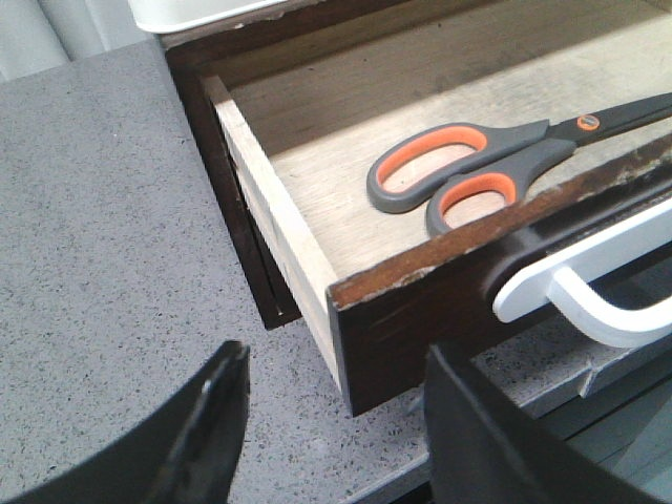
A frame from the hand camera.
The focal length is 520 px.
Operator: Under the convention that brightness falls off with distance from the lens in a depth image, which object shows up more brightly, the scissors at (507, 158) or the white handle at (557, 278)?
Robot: the white handle
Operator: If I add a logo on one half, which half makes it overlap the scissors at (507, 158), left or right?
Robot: right
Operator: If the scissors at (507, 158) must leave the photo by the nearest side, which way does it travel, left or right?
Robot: right
